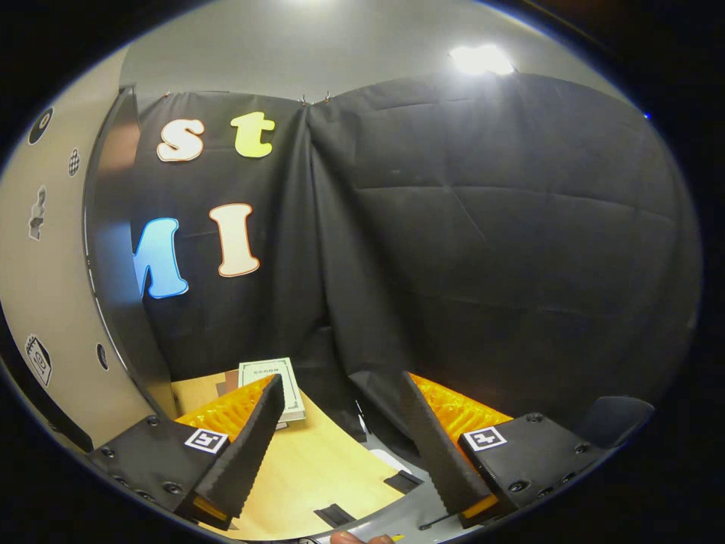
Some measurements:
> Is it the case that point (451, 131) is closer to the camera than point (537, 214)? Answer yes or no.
no
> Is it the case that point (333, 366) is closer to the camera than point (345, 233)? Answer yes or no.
no
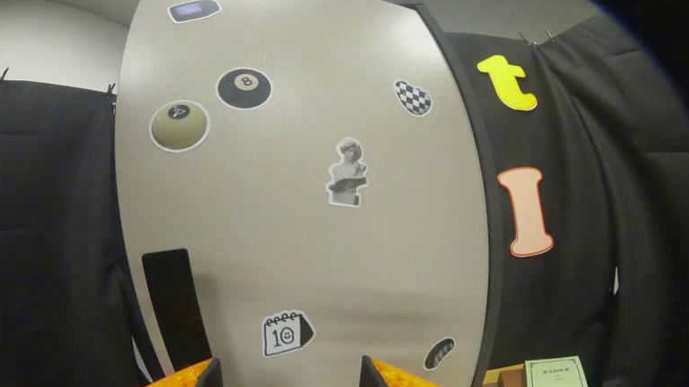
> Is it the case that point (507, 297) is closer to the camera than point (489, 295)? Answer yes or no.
no
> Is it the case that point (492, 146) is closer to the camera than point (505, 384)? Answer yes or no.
no
